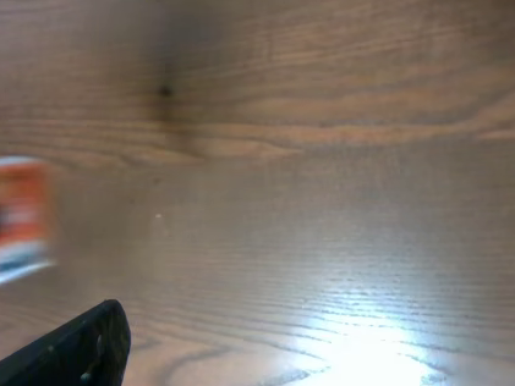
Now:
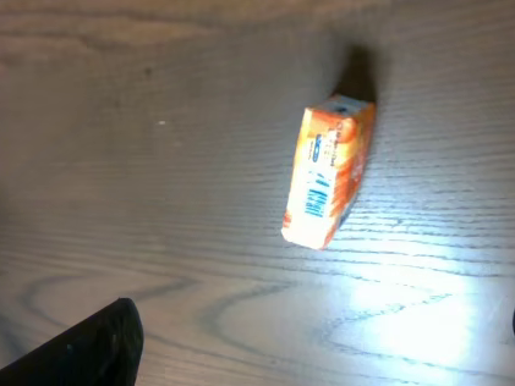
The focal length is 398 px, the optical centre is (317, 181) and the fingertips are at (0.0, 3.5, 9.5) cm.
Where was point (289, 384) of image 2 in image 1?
out of view
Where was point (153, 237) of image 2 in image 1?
[135, 302]
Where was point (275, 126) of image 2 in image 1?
[236, 225]
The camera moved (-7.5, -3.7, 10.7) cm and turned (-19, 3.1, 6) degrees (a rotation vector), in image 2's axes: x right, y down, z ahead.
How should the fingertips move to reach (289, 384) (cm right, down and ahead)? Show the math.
In image 1: out of view, so can't triangulate
Estimated depth ≈ 32.6 cm
Right of the camera ≈ -2.4 cm
Down from the camera ≈ 16.8 cm
From the fingertips = (right, down, depth) − fingertips = (-2.4, 16.8, 32.6) − (0.0, 3.5, 9.5) = (-2.4, 13.3, 23.1) cm
Between the fingers? no
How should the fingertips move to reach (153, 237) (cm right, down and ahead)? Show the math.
In image 1: (135, 302)
Lens distortion: small
Without the rotation = (135, 302) rotated by (19, -3.1, -6) degrees = (125, 187)
Parallax in y = 187 − 237 = -50 px
Pixels from centre = 187 − 181 = 6 px
Depth = (focal length × move down − pixels from centre × move ahead) ÷ parallax = (398 × (-3.7) − 6 × 10.7) ÷ (-50) = (-1472.6 − 64.2) ÷ (-50) = -1536.8 ÷ (-50) = 30.7 cm
Right of the camera = (x − centre x) × depth ÷ focal length = (153 − 317) × 30.7 ÷ 398 = -12.7 cm
Down from the camera = (y − centre y) × depth ÷ focal length = (237 − 181) × 30.7 ÷ 398 = 4.3 cm
From the fingertips = (right, down, depth) − fingertips = (-12.7, 4.3, 30.7) − (0.0, 3.5, 9.5) = (-12.7, 0.8, 21.2) cm
Between the fingers? no
